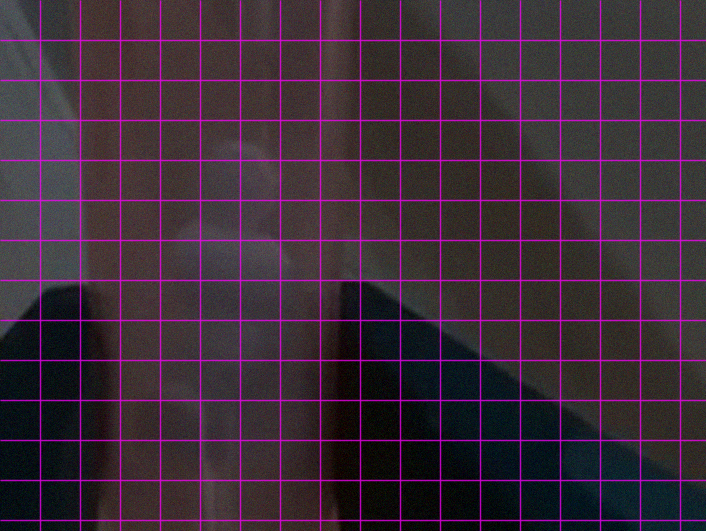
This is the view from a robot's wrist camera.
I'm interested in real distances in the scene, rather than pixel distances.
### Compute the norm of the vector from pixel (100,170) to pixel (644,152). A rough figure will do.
19cm

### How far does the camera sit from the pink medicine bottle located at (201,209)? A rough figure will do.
9cm

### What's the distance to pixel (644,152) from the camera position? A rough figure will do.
27cm

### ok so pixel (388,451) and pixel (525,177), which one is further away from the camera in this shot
pixel (525,177)

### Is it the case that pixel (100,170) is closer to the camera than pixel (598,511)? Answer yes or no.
no

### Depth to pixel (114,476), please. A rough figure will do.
10cm

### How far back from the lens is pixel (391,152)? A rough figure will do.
27cm

